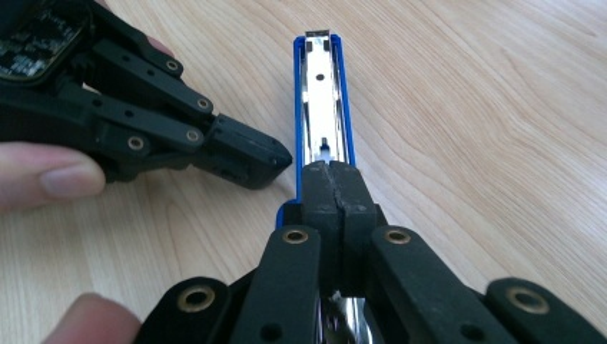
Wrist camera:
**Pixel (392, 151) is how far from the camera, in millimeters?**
Measured from the camera, pixel (392, 151) is 171 millimeters away.

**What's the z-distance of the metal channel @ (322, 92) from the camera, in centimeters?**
From the lens, the metal channel @ (322, 92) is about 13.9 centimeters away.

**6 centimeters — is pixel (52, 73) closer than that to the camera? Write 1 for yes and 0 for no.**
0

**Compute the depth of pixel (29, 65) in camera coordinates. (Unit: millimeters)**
The camera sees pixel (29, 65) at a depth of 94 millimeters.

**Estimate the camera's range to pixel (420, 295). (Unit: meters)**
Along the camera's viewing axis, pixel (420, 295) is 0.053 meters out.

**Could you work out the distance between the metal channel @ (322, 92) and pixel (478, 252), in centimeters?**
Pixel (478, 252) lies at a distance from the metal channel @ (322, 92) of about 10.3 centimeters.

